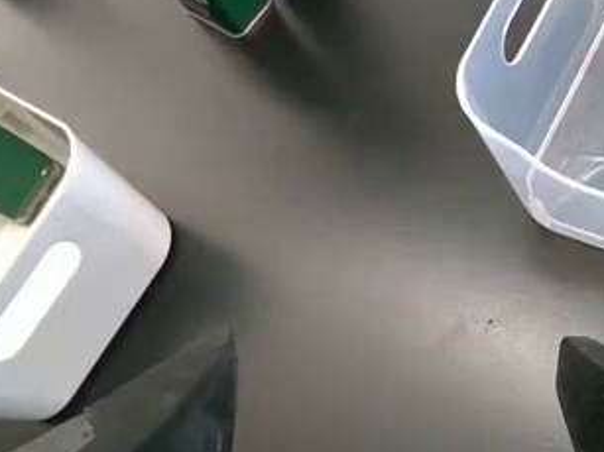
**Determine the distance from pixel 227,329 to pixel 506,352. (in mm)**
126

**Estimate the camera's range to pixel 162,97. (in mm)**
382

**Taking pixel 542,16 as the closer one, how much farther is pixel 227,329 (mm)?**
63

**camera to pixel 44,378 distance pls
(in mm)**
289

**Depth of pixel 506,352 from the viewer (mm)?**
234

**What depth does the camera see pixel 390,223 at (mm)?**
279

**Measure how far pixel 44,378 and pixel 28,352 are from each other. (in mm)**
20

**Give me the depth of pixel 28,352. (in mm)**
276

